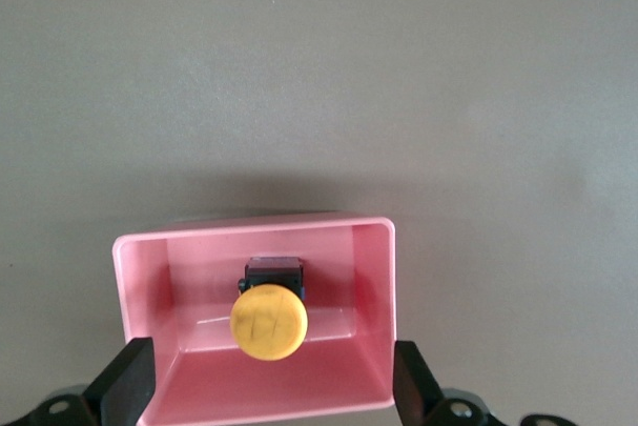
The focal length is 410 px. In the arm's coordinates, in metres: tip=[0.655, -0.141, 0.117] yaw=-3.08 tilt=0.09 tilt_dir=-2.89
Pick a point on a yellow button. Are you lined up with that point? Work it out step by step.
Yellow button: at (267, 321)
Going straight down, the gripper lands at: (275, 316)
Offset right in the picture ~ -0.003 m
Offset up in the picture ~ -0.003 m
Picture right, in the arm's axes = (cos(yaw), sin(yaw)) = (cos(-3.08), sin(-3.08)) = (-0.998, -0.062)
Picture up, in the arm's axes = (-sin(yaw), cos(yaw)) = (0.062, -0.998)
Move = offset right * picture right + offset up * picture up = -0.003 * (-0.998, -0.062) + (-0.003) * (0.062, -0.998) = (0.003, 0.003) m
Goal = tip + move = (0.655, -0.141) + (0.003, 0.003) = (0.658, -0.138) m
Distance to move = sqrt(0.003**2 + 0.003**2) = 0.004 m
Lined up (within 0.02 m)? 0.004 < 0.02, so yes
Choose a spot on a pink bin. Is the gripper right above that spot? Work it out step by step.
Pink bin: at (179, 271)
Going straight down, the gripper lands at: (275, 316)
Offset right in the picture ~ -0.063 m
Offset up in the picture ~ 0.002 m
Picture right, in the arm's axes = (cos(yaw), sin(yaw)) = (cos(-3.08), sin(-3.08)) = (-0.998, -0.062)
Picture up, in the arm's axes = (-sin(yaw), cos(yaw)) = (0.062, -0.998)
Move = offset right * picture right + offset up * picture up = -0.063 * (-0.998, -0.062) + 0.002 * (0.062, -0.998) = (0.063, 0.002) m
Goal = tip + move = (0.655, -0.141) + (0.063, 0.002) = (0.718, -0.139) m
Distance to move = sqrt(0.063**2 + 0.002**2) = 0.063 m
Lined up (within 0.02 m)? 0.063 >= 0.02, so no
